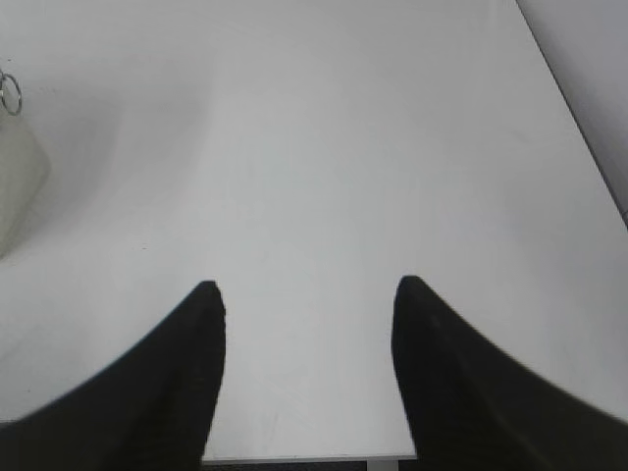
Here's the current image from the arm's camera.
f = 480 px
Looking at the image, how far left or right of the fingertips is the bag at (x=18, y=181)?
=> 22 cm left
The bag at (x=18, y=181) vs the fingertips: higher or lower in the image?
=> higher
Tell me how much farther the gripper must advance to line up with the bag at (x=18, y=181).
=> 25 cm
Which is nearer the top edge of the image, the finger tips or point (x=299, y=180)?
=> point (x=299, y=180)
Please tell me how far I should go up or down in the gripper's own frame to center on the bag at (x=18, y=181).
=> 5 cm down
